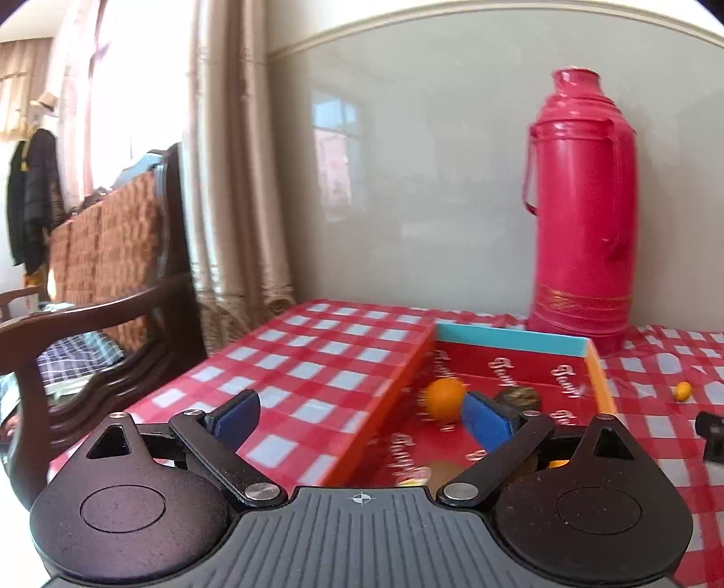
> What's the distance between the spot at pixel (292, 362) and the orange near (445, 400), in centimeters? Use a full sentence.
Measured point to point, the spot at pixel (292, 362) and the orange near (445, 400) are 20.9 centimeters apart.
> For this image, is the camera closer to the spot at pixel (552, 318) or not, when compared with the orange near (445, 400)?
no
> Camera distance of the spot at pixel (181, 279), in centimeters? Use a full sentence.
The spot at pixel (181, 279) is at a depth of 65.4 centimeters.
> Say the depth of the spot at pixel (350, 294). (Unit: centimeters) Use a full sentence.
In camera coordinates, the spot at pixel (350, 294) has a depth of 65.0 centimeters.
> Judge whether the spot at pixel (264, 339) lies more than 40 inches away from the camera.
no
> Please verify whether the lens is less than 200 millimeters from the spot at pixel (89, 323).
no
